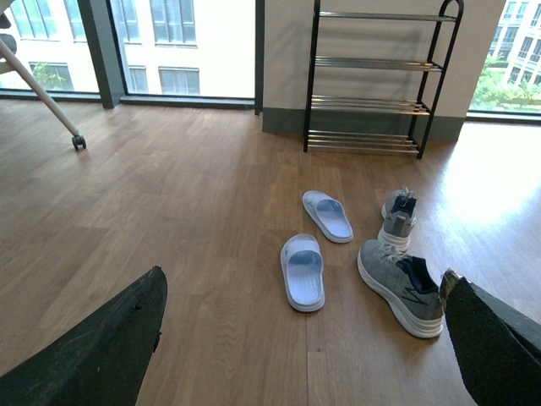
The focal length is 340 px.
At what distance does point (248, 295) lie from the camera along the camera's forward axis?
74.6 cm

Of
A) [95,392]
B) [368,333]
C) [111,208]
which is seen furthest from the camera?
[111,208]

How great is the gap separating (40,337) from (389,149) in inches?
52.37

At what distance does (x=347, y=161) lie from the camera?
131.6 centimetres

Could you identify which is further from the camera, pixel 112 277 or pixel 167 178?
pixel 167 178

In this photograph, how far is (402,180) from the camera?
1.183m

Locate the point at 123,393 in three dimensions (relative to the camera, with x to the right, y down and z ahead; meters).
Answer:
(-0.037, 0.048, 0.086)

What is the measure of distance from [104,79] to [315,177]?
146.2cm

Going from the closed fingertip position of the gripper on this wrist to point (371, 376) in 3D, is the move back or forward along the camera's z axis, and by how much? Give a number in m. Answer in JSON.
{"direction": "forward", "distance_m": 0.487}

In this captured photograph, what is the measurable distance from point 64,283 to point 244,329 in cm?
43.5

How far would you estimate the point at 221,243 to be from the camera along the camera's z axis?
89.7 cm

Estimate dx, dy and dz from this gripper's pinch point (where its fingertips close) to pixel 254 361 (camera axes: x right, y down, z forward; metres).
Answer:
(-0.039, 0.262, 0.513)

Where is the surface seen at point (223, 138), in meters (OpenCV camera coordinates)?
(-0.214, -0.314, 1.549)

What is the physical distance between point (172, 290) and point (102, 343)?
0.732m

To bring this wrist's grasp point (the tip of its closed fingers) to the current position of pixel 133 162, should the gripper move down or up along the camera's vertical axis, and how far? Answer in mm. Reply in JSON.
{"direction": "up", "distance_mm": 197}

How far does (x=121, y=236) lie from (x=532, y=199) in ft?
4.176

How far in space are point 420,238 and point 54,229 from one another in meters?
1.024

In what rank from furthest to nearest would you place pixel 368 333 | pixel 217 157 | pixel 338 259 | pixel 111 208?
pixel 217 157
pixel 111 208
pixel 338 259
pixel 368 333

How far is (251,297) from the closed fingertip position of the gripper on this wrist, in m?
0.666

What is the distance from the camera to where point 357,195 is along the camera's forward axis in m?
1.098

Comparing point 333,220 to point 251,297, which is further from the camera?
point 333,220

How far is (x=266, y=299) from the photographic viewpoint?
0.737 meters

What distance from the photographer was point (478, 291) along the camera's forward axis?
8.6 cm

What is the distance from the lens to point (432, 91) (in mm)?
1433

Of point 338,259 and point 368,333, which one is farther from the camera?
point 338,259

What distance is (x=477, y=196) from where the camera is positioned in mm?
1090

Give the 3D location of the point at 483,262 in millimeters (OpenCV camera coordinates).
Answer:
(537, 140, 840)
